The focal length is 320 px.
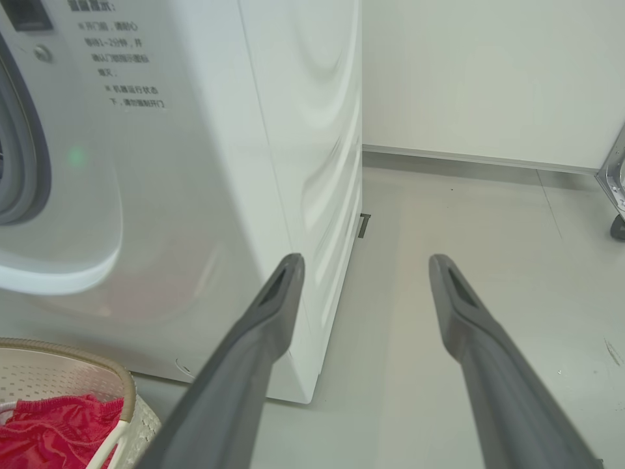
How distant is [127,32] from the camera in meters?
0.139

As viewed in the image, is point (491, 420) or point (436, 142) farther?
point (436, 142)

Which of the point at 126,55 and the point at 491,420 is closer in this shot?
the point at 491,420

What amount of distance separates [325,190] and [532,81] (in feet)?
1.889

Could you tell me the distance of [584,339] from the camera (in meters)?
0.480

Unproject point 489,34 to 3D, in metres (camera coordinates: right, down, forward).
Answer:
(0.350, -0.397, 0.586)

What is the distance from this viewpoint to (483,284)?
22.84 inches

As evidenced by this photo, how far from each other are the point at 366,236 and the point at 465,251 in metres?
0.214

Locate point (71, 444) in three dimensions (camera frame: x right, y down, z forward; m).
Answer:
(-0.269, 0.235, 0.376)

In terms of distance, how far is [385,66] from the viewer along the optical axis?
0.688 metres

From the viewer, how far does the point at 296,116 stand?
260mm

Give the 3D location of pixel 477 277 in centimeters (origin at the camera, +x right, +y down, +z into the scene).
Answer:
(32.2, 8.6, 59.0)

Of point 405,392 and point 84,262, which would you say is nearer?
point 84,262

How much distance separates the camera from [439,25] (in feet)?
1.977

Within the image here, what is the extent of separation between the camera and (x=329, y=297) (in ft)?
1.594

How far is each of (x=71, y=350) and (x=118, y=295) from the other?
0.493 ft

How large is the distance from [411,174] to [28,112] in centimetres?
79.1

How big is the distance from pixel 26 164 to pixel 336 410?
0.431 m

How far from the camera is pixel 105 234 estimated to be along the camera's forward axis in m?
0.282

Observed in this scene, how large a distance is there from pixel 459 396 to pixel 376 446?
14.1cm

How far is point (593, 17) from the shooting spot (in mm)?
509

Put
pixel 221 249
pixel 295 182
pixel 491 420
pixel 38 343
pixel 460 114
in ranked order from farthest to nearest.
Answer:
1. pixel 460 114
2. pixel 38 343
3. pixel 295 182
4. pixel 221 249
5. pixel 491 420

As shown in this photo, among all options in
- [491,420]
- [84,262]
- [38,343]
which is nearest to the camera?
[491,420]
